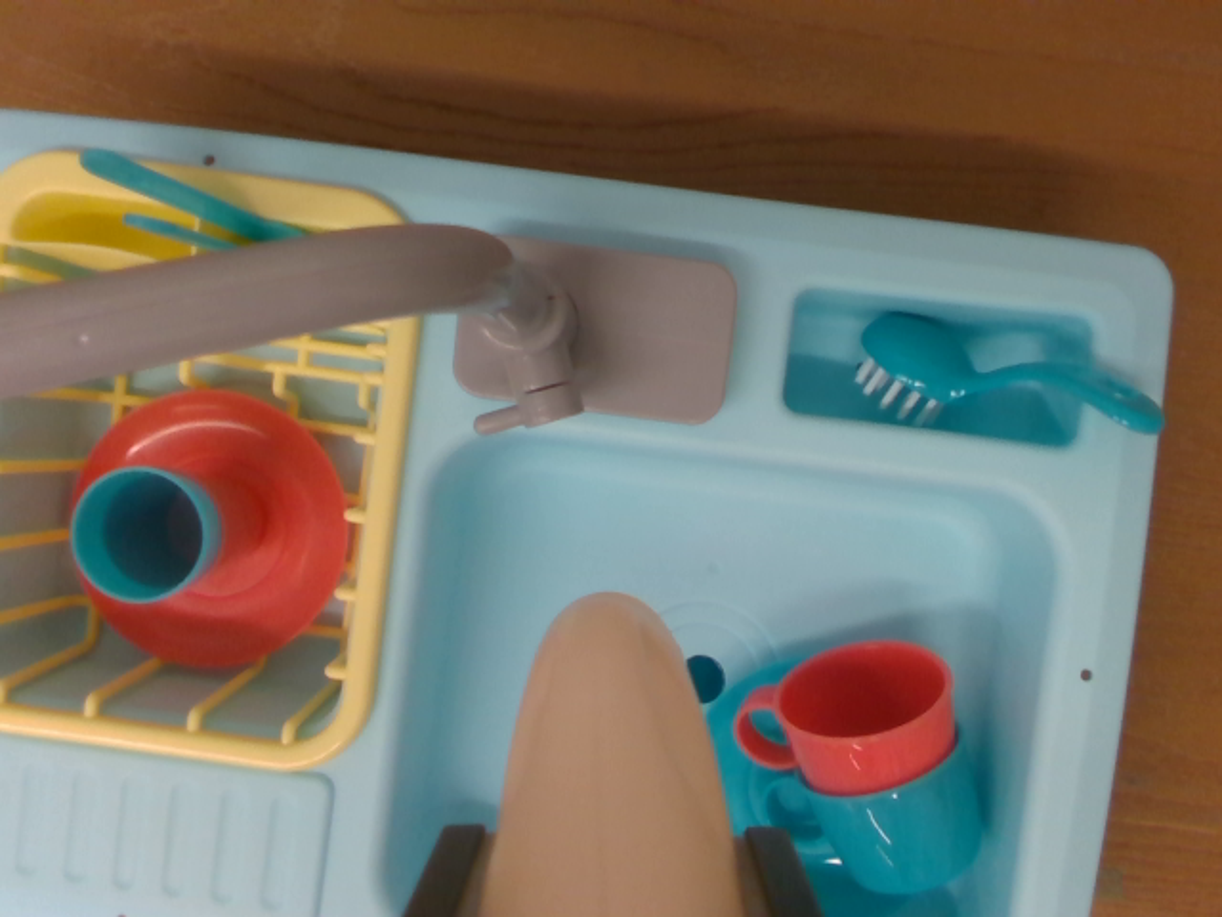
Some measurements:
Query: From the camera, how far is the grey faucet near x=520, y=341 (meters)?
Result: ~0.310 m
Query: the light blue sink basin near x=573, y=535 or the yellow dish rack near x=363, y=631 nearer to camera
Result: the yellow dish rack
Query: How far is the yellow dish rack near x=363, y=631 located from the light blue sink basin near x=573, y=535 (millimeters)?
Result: ~93 mm
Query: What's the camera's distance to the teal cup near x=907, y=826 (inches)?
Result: ~15.0 in
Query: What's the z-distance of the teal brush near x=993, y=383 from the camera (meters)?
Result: ~0.370 m
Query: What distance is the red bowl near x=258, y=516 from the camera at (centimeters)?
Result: ~41.6 cm
